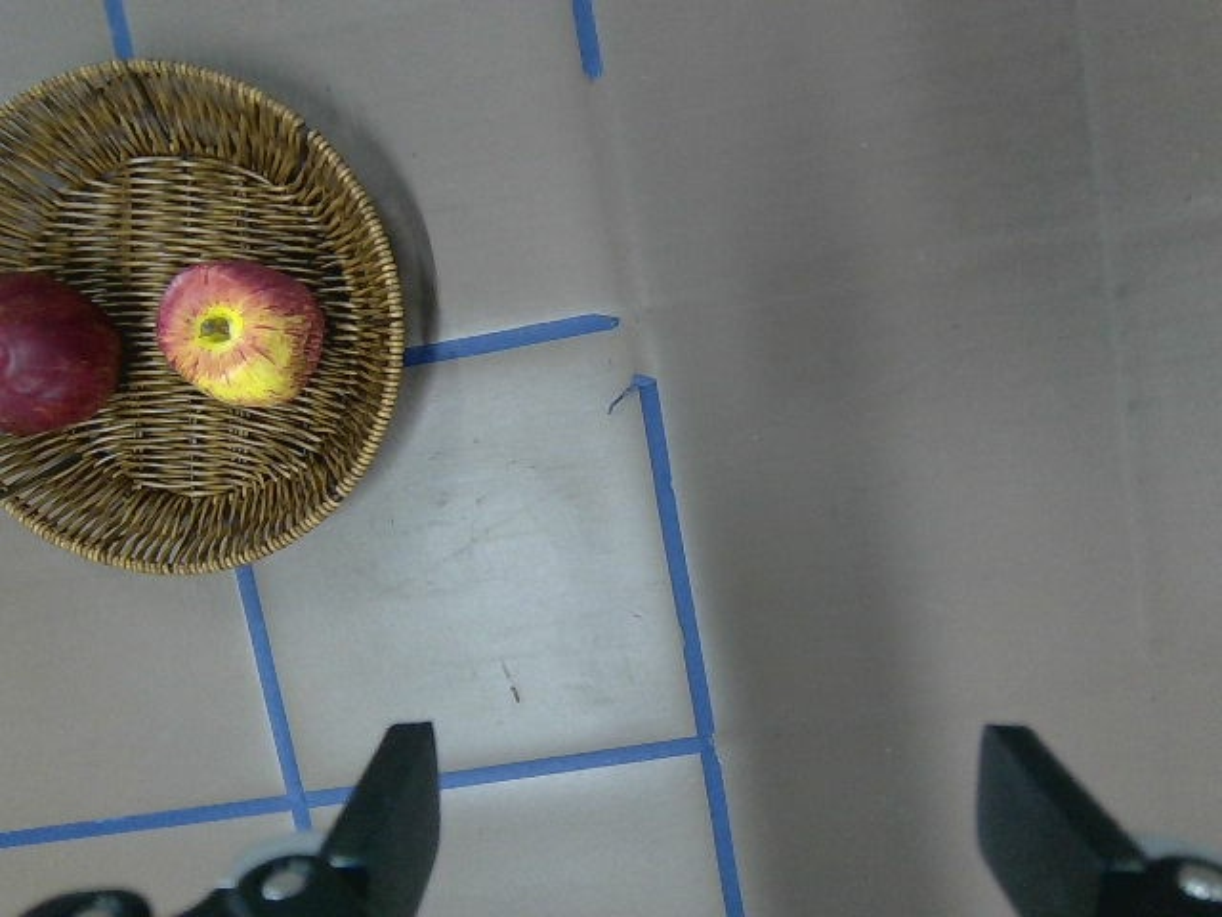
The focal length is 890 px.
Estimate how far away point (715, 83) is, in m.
0.44
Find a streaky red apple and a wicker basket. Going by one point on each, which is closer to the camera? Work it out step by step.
Streaky red apple: pixel (239, 323), depth ≈ 39.6 cm
Wicker basket: pixel (146, 170), depth ≈ 44.7 cm
Depths: 39.6 < 44.7
Answer: streaky red apple
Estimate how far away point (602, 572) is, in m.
0.47
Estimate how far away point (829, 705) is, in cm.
47.9
